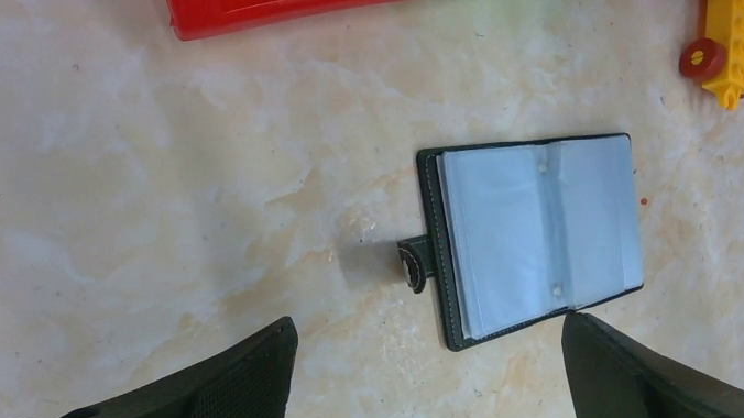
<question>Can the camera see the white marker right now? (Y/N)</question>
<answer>N</answer>
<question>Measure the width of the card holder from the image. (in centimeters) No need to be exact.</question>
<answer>approx. 10 centimetres</answer>
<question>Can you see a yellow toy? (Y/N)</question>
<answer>Y</answer>
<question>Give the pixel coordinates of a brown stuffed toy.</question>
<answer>not in this picture</answer>
